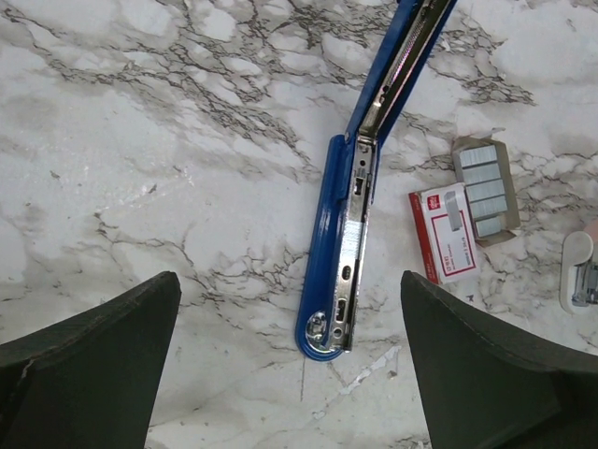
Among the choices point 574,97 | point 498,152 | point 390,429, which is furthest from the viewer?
point 574,97

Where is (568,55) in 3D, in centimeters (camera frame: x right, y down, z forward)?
(23.0, -14.4, 33.8)

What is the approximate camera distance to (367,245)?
287mm

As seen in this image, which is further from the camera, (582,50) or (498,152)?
(582,50)

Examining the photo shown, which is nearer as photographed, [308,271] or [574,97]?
[308,271]

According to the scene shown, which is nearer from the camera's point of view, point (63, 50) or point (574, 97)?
point (63, 50)

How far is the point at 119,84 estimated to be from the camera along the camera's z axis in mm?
252

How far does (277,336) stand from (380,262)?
0.089 meters

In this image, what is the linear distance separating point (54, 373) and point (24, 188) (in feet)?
0.671

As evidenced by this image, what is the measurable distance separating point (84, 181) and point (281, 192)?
0.121m

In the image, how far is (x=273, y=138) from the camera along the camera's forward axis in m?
0.274

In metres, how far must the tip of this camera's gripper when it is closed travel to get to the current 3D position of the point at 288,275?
0.124

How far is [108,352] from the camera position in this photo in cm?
9.6

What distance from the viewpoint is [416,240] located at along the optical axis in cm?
29.5

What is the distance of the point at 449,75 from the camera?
0.309 meters

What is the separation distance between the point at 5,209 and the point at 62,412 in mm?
205

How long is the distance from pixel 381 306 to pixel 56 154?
0.230m

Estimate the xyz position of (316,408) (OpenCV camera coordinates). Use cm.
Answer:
(1.2, 12.5, 27.2)

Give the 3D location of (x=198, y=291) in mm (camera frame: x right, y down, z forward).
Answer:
(-63, 42, 258)

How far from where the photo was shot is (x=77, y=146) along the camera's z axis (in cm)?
24.5

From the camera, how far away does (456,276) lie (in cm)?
28.3

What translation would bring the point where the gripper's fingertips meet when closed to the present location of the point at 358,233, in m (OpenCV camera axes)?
(0.041, -0.015, 0.106)

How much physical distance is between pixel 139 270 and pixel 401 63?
0.197 metres

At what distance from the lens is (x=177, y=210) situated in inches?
10.12

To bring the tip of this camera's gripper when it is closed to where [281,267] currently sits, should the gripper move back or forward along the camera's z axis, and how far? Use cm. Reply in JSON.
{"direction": "forward", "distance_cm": 12.2}

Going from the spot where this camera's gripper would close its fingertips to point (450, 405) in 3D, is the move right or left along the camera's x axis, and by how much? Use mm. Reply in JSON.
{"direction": "right", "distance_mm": 41}

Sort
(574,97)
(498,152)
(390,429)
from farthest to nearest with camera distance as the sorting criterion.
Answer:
(574,97) → (498,152) → (390,429)
